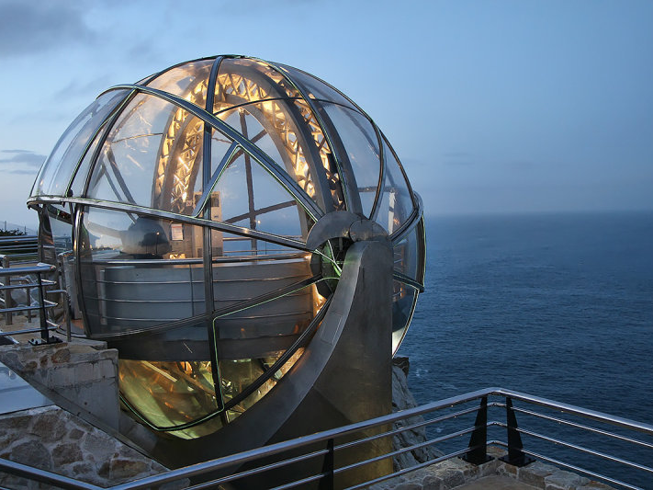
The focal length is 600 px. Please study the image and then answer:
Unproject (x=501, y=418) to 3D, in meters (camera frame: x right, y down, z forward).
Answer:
(9.16, 9.11, 31.65)

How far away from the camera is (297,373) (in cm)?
715

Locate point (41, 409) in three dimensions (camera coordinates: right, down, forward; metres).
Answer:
(-2.55, 1.47, 5.31)

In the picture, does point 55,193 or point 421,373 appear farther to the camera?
point 421,373

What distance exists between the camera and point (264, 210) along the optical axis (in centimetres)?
697

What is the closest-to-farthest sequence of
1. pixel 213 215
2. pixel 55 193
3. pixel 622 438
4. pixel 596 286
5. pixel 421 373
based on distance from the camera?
pixel 622 438 → pixel 213 215 → pixel 55 193 → pixel 421 373 → pixel 596 286

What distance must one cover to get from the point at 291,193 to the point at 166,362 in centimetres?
257

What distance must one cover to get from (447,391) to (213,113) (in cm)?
3000

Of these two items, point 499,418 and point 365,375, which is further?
point 499,418

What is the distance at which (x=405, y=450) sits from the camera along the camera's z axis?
484 cm

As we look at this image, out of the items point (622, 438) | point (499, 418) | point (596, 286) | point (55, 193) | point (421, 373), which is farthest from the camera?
point (596, 286)

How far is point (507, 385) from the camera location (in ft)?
120

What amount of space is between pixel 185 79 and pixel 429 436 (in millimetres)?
24074

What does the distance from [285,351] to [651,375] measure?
3808cm

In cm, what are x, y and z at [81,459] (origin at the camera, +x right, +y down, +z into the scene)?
(-228, 199, 551)

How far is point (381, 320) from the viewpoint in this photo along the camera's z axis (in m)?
7.24

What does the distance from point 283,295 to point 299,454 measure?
1.96 metres

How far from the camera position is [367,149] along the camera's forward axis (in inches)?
316

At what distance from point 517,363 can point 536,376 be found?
8.18 feet

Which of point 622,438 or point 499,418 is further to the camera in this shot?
point 499,418

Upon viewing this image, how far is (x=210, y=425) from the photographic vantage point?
24.5ft

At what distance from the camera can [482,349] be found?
143 ft

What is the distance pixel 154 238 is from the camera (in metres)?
7.00
